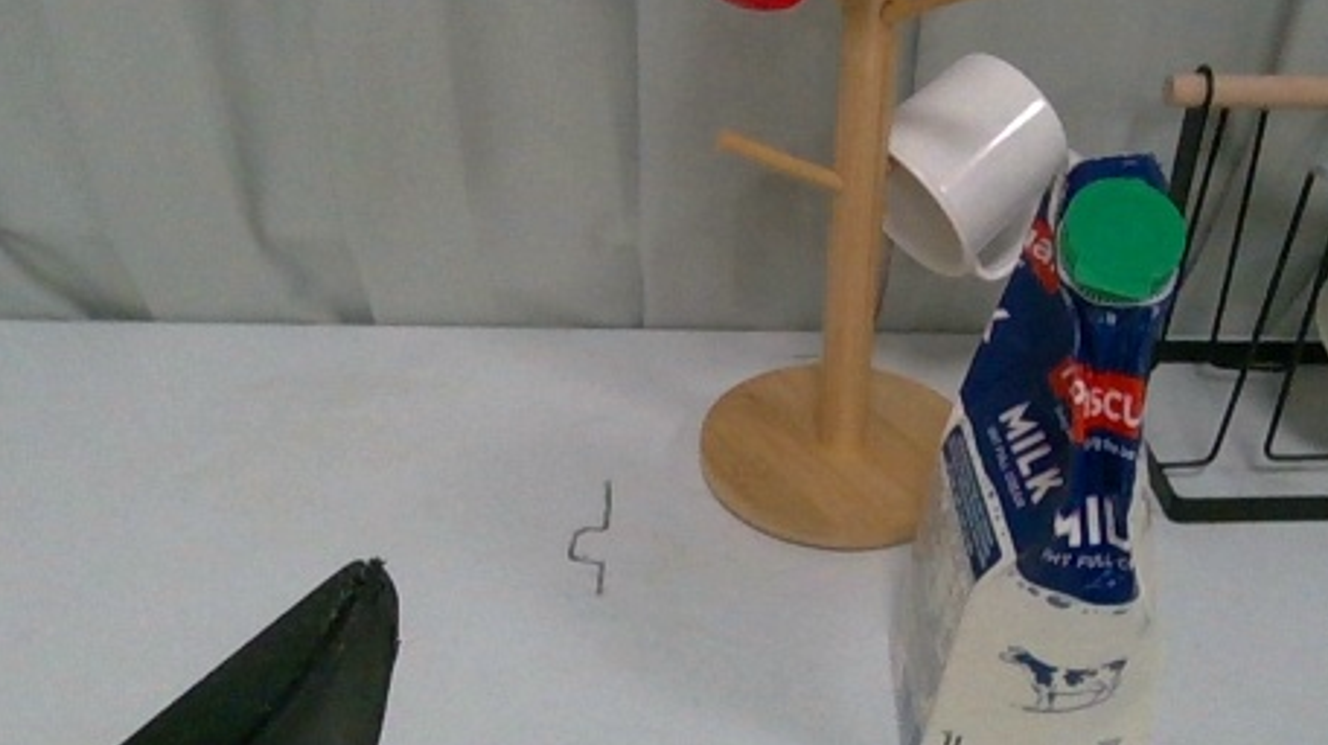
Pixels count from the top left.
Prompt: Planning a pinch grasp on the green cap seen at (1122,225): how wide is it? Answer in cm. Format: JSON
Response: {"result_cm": 3.0}

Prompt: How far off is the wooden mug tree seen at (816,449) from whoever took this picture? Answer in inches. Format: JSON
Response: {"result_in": 20.4}

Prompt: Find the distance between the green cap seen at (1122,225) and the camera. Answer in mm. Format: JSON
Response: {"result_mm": 291}

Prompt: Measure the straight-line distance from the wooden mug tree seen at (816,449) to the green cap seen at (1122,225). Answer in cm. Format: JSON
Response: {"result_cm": 24.9}

